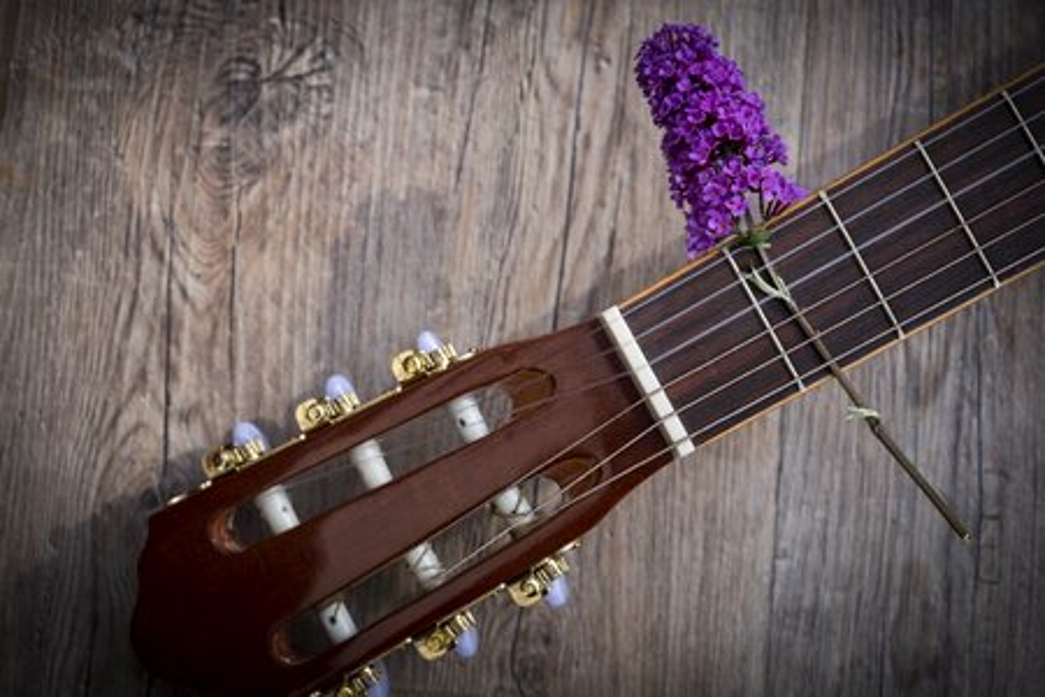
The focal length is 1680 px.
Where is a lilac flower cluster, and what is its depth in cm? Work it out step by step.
Position in the image: (709, 133)
Edges: (669, 24), (741, 214)
Span in the image = √((741 - 669)² + (214 - 24)²) = 203 px
Real span ≈ 6.0 cm
Distance from the camera = focal length · real span / span in the image = 1680 · 6.0 / 203 = 49.7 cm
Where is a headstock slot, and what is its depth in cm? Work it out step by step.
Position in the image: (393, 454)
Edges: (224, 540), (551, 379)
Span in the image = √((551 - 224)² + (540 - 379)²) = 364 px
Real span ≈ 12.4 cm
Distance from the camera = focal length · real span / span in the image = 1680 · 12.4 / 364 = 57.2 cm
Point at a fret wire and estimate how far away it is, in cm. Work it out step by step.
Position in the image: (957, 214)
Edges: (916, 140), (999, 286)
Span in the image = √((999 - 916)² + (286 - 140)²) = 168 px
Real span ≈ 5.3 cm
Distance from the camera = focal length · real span / span in the image = 1680 · 5.3 / 168 = 53.0 cm
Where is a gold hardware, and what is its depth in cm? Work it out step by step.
Position in the image: (423, 363)
Edges: (393, 372), (465, 356)
Span in the image = √((465 - 393)² + (372 - 356)²) = 74 px
Real span ≈ 2.2 cm
Distance from the camera = focal length · real span / span in the image = 1680 · 2.2 / 74 = 49.9 cm
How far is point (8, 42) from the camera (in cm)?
58.4
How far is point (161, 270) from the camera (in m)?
0.581
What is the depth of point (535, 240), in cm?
59.2
